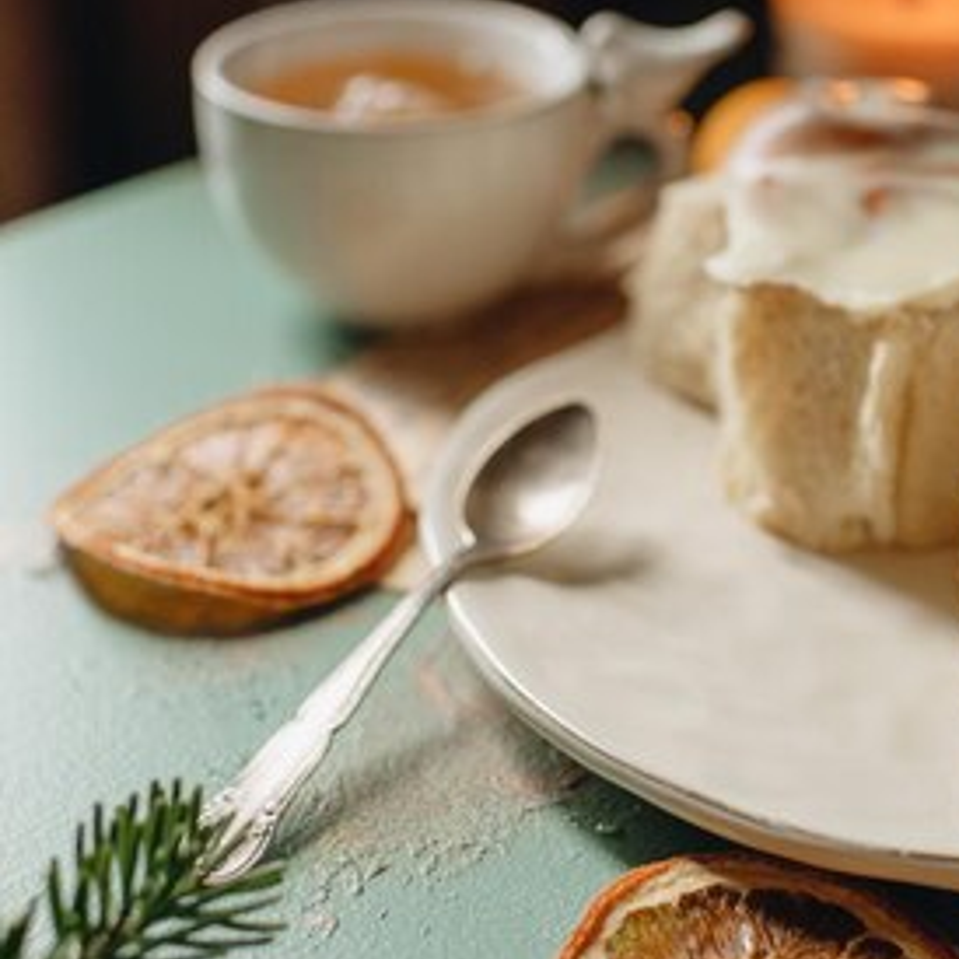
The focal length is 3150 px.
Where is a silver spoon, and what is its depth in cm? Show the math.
Location: (495, 533)
Endpoints: (208, 880), (589, 411)
Size in the image = √((589 - 208)² + (880 - 411)²) = 604 px
Actual size ≈ 10.9 cm
Depth = focal length × actual size / size in the image = 3150 × 10.9 / 604 = 56.8 cm
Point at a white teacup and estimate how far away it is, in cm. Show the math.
Location: (432, 159)
Endpoints: (208, 173), (740, 40)
Size in the image = √((740 - 208)² + (173 - 40)²) = 548 px
Actual size ≈ 11.3 cm
Depth = focal length × actual size / size in the image = 3150 × 11.3 / 548 = 65.0 cm
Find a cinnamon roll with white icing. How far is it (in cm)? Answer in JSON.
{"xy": [939, 295], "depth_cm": 57.4}
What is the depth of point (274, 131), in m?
0.628
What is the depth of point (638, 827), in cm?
51.8
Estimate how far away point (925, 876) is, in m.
0.492
